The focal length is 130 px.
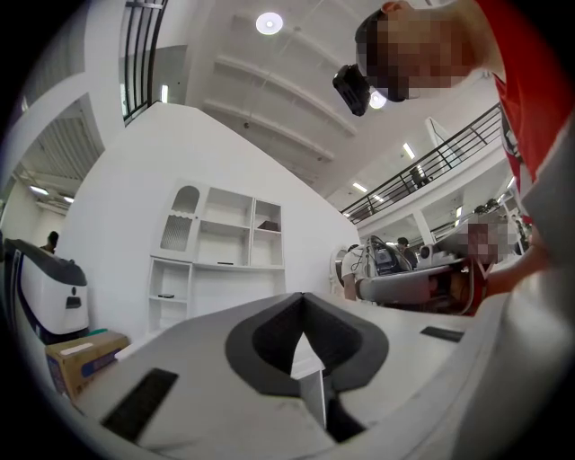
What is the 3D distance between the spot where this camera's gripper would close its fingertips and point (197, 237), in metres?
0.97

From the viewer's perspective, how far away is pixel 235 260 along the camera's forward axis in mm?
1112

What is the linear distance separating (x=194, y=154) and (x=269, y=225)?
122.0 cm

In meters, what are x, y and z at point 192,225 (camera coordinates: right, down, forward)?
(-0.673, -0.035, 0.821)

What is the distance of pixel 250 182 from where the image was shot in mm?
1501

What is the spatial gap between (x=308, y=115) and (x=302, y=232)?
12.377 ft

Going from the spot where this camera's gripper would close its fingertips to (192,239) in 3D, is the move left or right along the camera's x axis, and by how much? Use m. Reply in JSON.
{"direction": "left", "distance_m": 0.658}

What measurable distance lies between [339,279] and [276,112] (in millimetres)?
4394

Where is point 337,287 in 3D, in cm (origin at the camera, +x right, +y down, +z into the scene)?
(56.7, 69.8, 151.1)

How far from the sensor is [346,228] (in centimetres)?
217.7

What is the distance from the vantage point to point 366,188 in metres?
4.47

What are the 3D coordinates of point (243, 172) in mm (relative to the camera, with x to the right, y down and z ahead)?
(-562, -694, 1500)

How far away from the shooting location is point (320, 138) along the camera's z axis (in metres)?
3.93

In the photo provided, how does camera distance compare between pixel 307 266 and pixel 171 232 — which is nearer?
pixel 171 232

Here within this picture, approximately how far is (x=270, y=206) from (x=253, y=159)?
89.8cm

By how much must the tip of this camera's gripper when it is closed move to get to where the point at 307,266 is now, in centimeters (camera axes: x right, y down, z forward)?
(18.9, 35.5, 137.3)

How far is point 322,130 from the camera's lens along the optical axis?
368.9 centimetres

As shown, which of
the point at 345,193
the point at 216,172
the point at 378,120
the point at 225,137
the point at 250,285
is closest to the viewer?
the point at 250,285

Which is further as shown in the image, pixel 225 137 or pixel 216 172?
pixel 225 137

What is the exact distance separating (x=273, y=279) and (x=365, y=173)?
4.47 m

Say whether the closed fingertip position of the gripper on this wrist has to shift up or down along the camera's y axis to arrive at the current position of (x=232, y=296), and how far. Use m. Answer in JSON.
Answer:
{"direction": "down", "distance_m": 0.486}

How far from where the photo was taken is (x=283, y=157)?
4439 mm

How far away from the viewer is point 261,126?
11.254 feet

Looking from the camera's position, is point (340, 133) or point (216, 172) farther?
point (340, 133)

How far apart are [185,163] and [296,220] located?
4.680ft

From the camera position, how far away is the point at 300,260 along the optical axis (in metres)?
1.46

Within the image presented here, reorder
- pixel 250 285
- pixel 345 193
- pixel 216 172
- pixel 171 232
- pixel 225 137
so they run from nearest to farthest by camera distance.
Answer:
pixel 171 232
pixel 250 285
pixel 216 172
pixel 225 137
pixel 345 193
